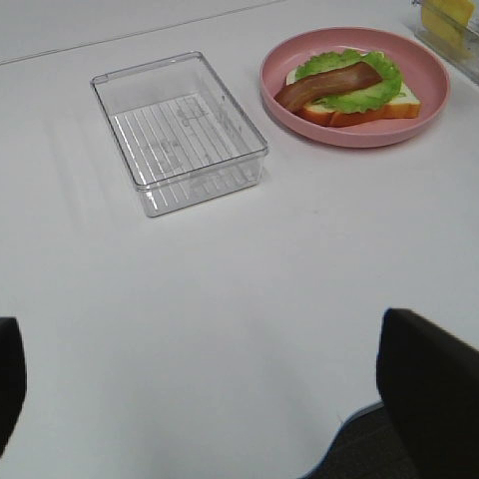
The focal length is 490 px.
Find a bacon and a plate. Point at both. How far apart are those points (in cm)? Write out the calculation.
Bacon: pixel (358, 75), depth ~ 55.3 cm
Plate: pixel (425, 75), depth ~ 57.7 cm
Offset across the image ~ 8.5 cm
Depth offset = 57.7 - 55.3 = 2.4 cm
Total distance = sqrt(offset across the image**2 + depth offset**2) = sqrt(8.5**2 + 2.4**2) = 8.8 cm
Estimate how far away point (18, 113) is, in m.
0.591
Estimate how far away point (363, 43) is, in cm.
62.6
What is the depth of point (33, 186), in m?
0.509
